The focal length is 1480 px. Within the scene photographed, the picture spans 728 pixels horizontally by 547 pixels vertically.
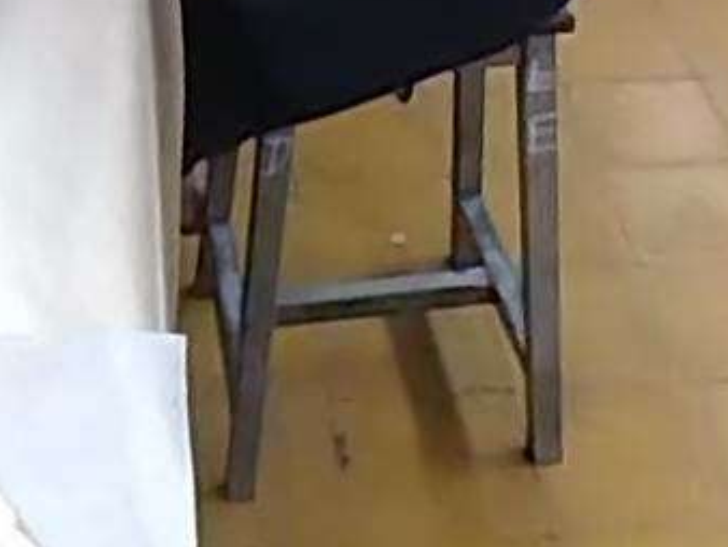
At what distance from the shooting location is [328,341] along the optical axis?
1.569 metres

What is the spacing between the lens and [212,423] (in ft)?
4.955

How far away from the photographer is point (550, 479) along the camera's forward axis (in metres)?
1.544

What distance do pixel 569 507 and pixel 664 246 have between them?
1.286 feet

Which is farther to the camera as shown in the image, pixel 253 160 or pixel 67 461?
pixel 253 160

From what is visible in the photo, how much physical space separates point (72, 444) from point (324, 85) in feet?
2.042

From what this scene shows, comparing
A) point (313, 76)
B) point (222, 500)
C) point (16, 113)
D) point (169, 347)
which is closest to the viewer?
point (169, 347)

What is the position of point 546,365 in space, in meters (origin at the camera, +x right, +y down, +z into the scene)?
(0.180, 0.090, 1.511)

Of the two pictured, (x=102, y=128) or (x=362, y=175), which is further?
(x=362, y=175)

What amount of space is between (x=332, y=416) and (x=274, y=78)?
0.500 meters

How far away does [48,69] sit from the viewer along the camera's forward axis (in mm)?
786

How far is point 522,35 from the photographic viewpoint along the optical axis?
123.0 centimetres

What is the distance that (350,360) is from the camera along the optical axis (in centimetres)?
157.6

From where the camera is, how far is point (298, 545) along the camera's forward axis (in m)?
1.434

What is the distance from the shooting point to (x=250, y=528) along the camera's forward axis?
143.0 cm

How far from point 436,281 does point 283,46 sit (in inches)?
20.80

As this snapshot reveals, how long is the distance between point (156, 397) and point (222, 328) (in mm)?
970

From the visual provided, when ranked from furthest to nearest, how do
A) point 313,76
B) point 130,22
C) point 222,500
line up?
point 222,500 → point 313,76 → point 130,22

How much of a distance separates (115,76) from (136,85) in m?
0.026

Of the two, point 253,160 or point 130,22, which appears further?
point 253,160

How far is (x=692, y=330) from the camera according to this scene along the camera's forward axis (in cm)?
169.0

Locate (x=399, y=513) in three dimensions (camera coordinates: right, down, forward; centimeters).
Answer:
(3.3, 23.5, 148.5)

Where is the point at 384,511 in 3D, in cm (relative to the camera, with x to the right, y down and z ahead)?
(1.9, 23.3, 148.5)
